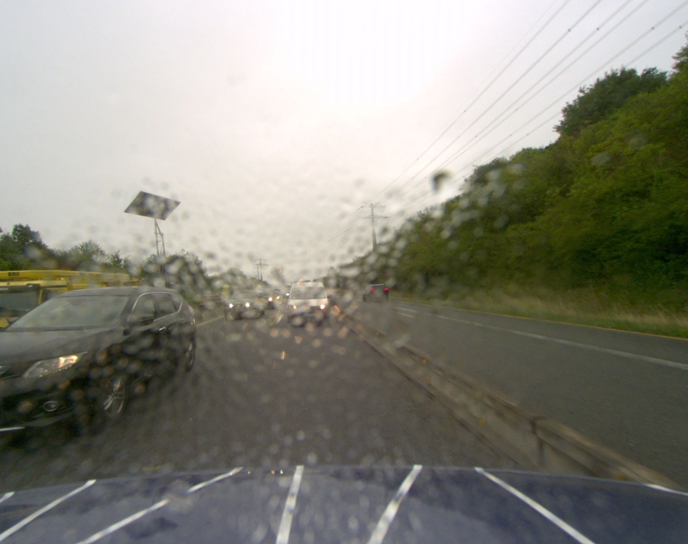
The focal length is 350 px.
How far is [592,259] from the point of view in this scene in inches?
656

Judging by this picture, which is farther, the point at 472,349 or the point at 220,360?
the point at 472,349

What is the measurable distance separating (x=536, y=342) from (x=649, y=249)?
26.3 feet

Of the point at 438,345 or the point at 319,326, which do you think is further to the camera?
the point at 319,326

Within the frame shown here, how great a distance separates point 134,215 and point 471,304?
63.0ft

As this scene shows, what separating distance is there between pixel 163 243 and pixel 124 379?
15.6 metres

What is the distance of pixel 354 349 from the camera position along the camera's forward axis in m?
9.08

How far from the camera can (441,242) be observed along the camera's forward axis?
3410 cm

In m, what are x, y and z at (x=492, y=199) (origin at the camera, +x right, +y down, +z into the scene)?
(10.50, -5.16, 27.42)

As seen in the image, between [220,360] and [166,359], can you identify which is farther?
[220,360]

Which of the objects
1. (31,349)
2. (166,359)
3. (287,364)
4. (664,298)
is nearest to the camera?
(31,349)

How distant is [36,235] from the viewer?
41.0 metres

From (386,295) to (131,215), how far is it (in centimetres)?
2048

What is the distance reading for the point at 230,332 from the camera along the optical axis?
1322cm

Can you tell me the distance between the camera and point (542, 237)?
19.9 metres

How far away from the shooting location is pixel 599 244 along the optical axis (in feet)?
54.2

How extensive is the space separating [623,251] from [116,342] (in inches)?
699

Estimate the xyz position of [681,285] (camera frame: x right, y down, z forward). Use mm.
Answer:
(10984, 510, 13066)

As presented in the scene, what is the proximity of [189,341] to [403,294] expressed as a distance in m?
34.3

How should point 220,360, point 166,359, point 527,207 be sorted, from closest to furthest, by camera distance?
1. point 166,359
2. point 220,360
3. point 527,207

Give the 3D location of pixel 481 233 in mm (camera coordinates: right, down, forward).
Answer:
(10432, -2882, 29160)

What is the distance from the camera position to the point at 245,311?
17.1 meters

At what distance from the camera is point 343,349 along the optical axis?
9153 mm
